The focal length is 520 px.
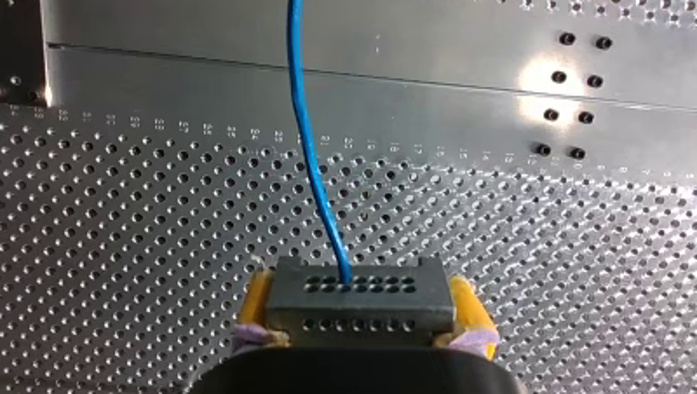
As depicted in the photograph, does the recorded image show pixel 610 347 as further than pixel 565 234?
Yes

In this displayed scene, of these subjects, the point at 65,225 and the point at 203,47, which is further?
the point at 65,225

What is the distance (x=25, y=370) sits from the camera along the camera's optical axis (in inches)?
20.19

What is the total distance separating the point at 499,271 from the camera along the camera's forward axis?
0.483 metres

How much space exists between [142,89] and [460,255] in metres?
0.310

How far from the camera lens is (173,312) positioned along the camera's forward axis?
49.7 cm

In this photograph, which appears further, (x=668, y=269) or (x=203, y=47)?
(x=668, y=269)

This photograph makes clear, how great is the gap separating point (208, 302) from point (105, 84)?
0.211 meters

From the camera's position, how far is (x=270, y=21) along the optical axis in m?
0.422

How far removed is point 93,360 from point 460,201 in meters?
0.384

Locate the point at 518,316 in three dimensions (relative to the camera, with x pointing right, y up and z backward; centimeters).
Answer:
(16.2, -11.4, -49.6)

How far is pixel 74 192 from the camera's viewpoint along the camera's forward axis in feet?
1.516

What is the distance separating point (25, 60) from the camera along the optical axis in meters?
0.427

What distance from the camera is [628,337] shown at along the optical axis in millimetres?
503

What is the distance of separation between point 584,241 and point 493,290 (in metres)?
0.092

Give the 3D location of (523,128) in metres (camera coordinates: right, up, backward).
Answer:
(0.148, 0.058, -0.446)

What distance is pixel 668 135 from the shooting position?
1.467ft
